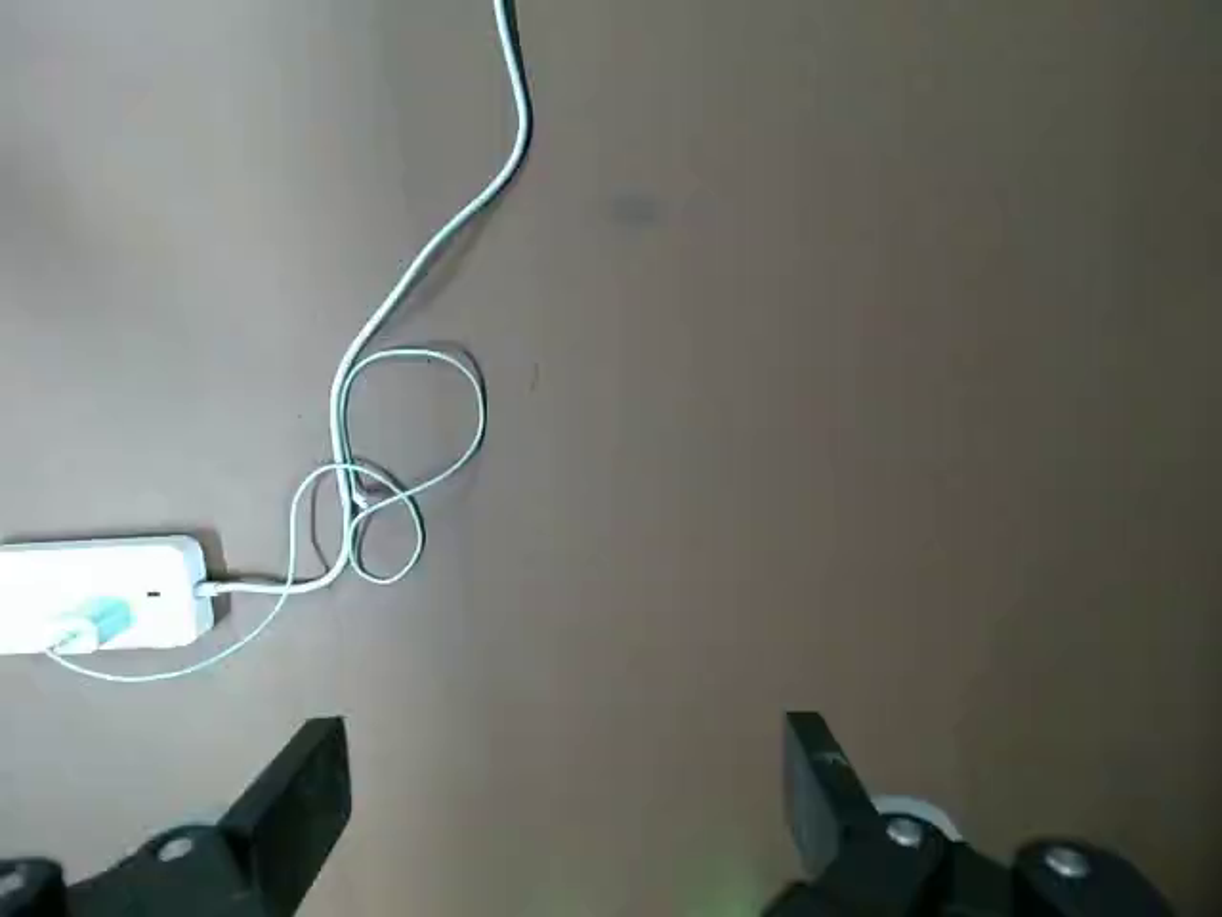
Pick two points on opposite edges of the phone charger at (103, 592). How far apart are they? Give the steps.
Actual span ~ 8.8 cm
Edges: (100, 539), (107, 647)
Apparent span = sqrt((107 - 100)**2 + (647 - 539)**2) = 108 px
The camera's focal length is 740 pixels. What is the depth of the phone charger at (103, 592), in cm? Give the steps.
Distance from the camera = focal length * actual span / apparent span = 740 * 8.8 / 108 = 60.3 cm
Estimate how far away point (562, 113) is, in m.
0.55
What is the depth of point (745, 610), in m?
0.62
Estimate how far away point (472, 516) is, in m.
0.61
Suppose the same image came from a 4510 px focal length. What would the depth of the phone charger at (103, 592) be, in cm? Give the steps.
Distance from the camera = focal length * actual span / apparent span = 4510 * 8.8 / 108 = 367.5 cm
